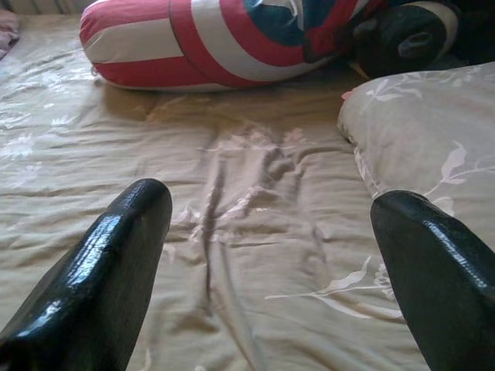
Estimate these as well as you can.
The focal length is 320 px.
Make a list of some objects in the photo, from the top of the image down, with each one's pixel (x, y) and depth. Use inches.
1. black stuffed toy: [417, 35], 22.6 in
2. beige floral pillow: [431, 134], 16.2 in

